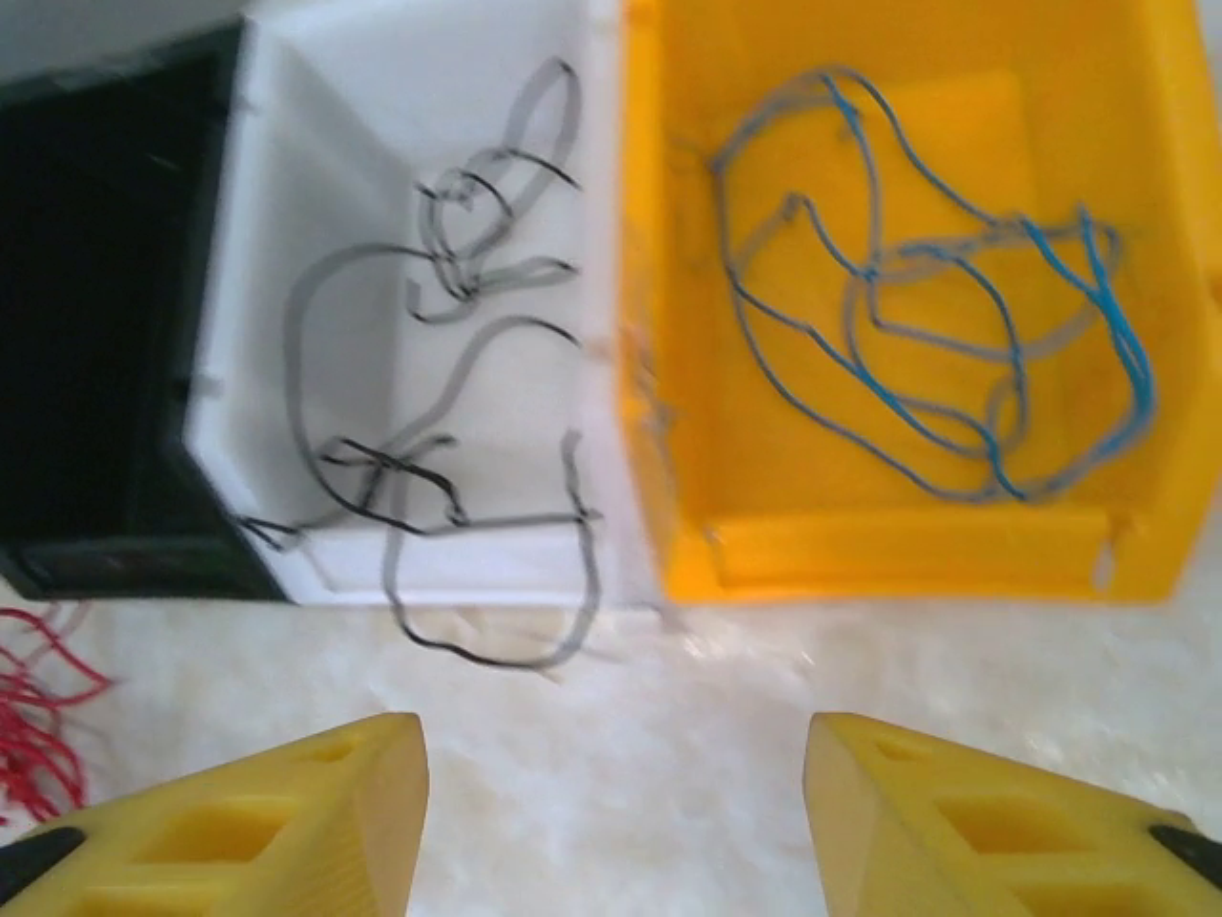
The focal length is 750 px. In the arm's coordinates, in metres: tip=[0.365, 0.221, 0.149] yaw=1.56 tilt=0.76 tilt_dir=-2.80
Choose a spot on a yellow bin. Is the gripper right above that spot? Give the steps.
Yellow bin: pixel (917, 545)
Where the gripper would land: (759, 697)
Gap right in the image ~ 0.045 m
Gap up in the image ~ 0.036 m
Image right, in the arm's axes = (cos(yaw), sin(yaw)) = (cos(1.56), sin(1.56)) = (0.011, 1.000)
Image up, in the arm's axes = (-sin(yaw), cos(yaw)) = (-1.000, 0.011)
Move = gap right * image right + gap up * image up = 0.045 * (0.011, 1.000) + 0.036 * (-1.000, 0.011) = (-0.036, 0.045) m
Goal = tip + move = (0.365, 0.221) + (-0.036, 0.045) = (0.329, 0.266) m
Distance to move = sqrt((-0.036)**2 + 0.045**2) = 0.058 m
Lined up (within 0.02 m)? 0.058 >= 0.02, so no
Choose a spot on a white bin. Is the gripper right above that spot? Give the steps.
White bin: pixel (344, 153)
Where the gripper would land: (759, 697)
Gap right in the image ~ -0.124 m
Gap up in the image ~ 0.179 m
Image right, in the arm's axes = (cos(yaw), sin(yaw)) = (cos(1.56), sin(1.56)) = (0.011, 1.000)
Image up, in the arm's axes = (-sin(yaw), cos(yaw)) = (-1.000, 0.011)
Move = gap right * image right + gap up * image up = -0.124 * (0.011, 1.000) + 0.179 * (-1.000, 0.011) = (-0.180, -0.122) m
Goal = tip + move = (0.365, 0.221) + (-0.180, -0.122) = (0.185, 0.099) m
Distance to move = sqrt((-0.180)**2 + (-0.122)**2) = 0.217 m
Lined up (within 0.02 m)? 0.217 >= 0.02, so no
